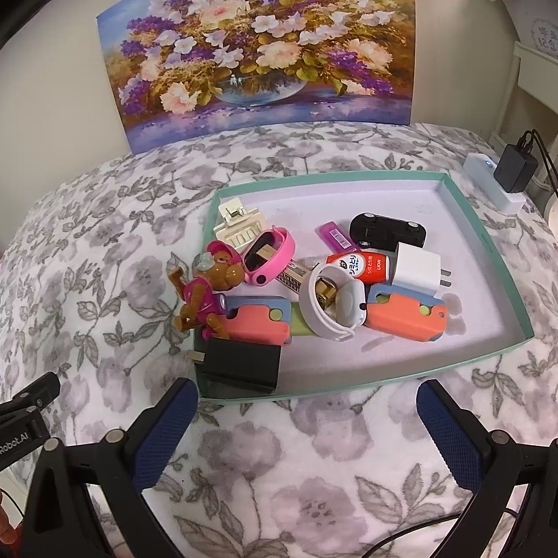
Rejecting the object shown lower in the frame, which of the pink watch at pixel (260, 272) or the black charger at pixel (508, 169) would be chosen?
The black charger
To set a sponge in the same half of the image as the black toy car at pixel (370, 231), should the robot put it in the left or right half?
Right
Which way, left or right in the image, would the black toy car at pixel (370, 231) be shoved if the black charger at pixel (508, 169) were pushed straight into it?
Left
If a vertical line swept across the image from right to left, which would it hit last: the pink watch at pixel (260, 272) or the black charger at pixel (508, 169)?
The pink watch
In pixel coordinates with the origin at the top-left and y increasing downward, which has the smaller y value: the pink watch at pixel (260, 272) or the black charger at pixel (508, 169)?
The black charger
